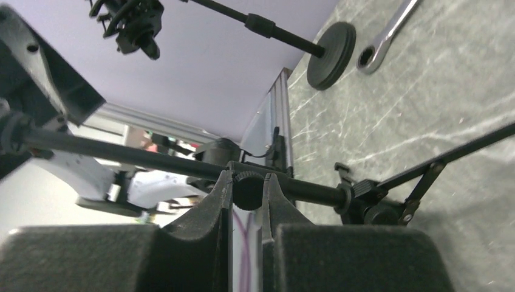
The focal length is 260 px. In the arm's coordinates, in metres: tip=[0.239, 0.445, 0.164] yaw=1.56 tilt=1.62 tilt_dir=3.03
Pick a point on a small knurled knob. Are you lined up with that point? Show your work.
Small knurled knob: at (248, 188)
Going straight down, the gripper lands at: (371, 217)
Gap right in the image ≈ 0.002 m
Gap up in the image ≈ -0.009 m (as if seen from straight overhead; perspective puts the point's pixel above the landing spot)
Image right, in the arm's axes = (cos(yaw), sin(yaw)) = (cos(1.56), sin(1.56)) = (0.011, 1.000)
Image up, in the arm's axes = (-sin(yaw), cos(yaw)) = (-1.000, 0.011)
Move = gap right · image right + gap up · image up = 0.002 · (0.011, 1.000) + (-0.009) · (-1.000, 0.011) = (0.009, 0.002) m
New position = tip + move = (0.239, 0.445) + (0.009, 0.002) = (0.248, 0.447) m
Length of the move = √(0.009² + 0.002²) = 0.009 m
Lined up (within 0.02 m)? 0.009 < 0.02, so yes
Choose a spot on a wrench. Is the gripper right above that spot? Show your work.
Wrench: at (388, 30)
Going straight down, the gripper lands at: (371, 217)
Gap right in the image ≈ 0.074 m
Gap up in the image ≈ 0.214 m
Image right, in the arm's axes = (cos(yaw), sin(yaw)) = (cos(1.56), sin(1.56)) = (0.011, 1.000)
Image up, in the arm's axes = (-sin(yaw), cos(yaw)) = (-1.000, 0.011)
Move = gap right · image right + gap up · image up = 0.074 · (0.011, 1.000) + 0.214 · (-1.000, 0.011) = (-0.213, 0.076) m
New position = tip + move = (0.239, 0.445) + (-0.213, 0.076) = (0.026, 0.521) m
Length of the move = √((-0.213)² + 0.076²) = 0.226 m
Lined up (within 0.02 m)? 0.226 ≥ 0.02, so no
